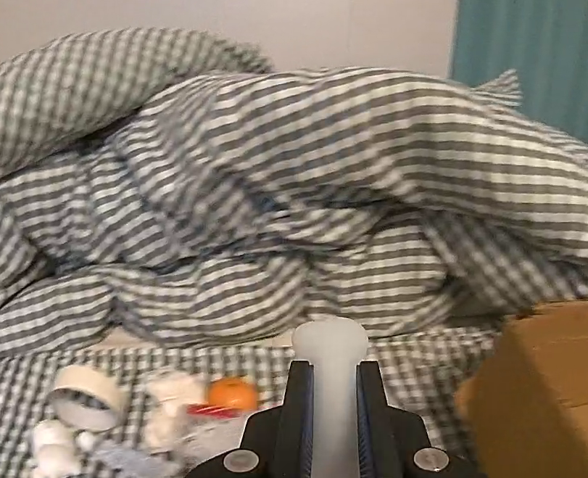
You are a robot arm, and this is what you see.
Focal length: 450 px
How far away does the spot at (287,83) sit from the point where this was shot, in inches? 17.6 in
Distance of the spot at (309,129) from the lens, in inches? 17.6 in
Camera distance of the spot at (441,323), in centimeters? 56.1 cm
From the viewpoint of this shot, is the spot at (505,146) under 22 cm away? No
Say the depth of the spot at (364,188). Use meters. 0.490 m
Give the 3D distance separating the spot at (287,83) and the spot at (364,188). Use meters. 0.143 m
